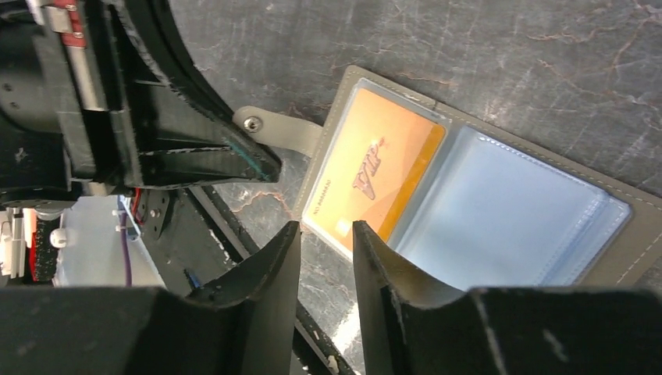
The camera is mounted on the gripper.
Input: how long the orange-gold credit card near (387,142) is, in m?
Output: 0.089m.
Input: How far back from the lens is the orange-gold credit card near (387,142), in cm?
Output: 17.7cm.
